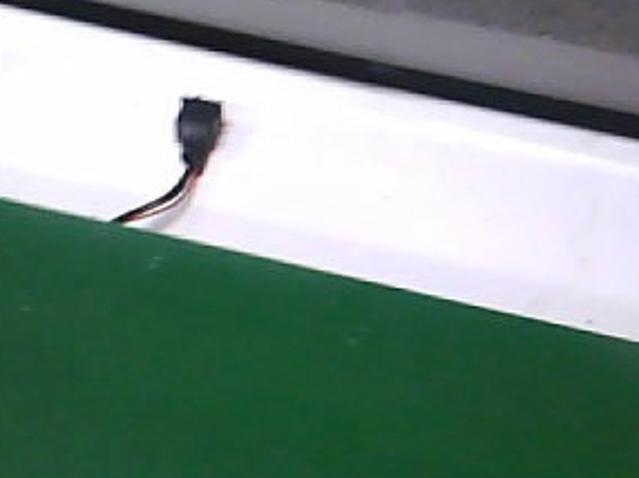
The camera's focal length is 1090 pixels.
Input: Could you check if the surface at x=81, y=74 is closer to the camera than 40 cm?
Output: No.
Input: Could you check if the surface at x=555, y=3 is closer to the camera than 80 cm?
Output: Yes.
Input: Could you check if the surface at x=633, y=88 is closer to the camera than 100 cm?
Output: Yes.
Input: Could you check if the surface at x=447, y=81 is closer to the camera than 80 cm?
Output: Yes.
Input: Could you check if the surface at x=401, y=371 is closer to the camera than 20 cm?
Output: No.
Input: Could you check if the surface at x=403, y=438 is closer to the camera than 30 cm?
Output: No.
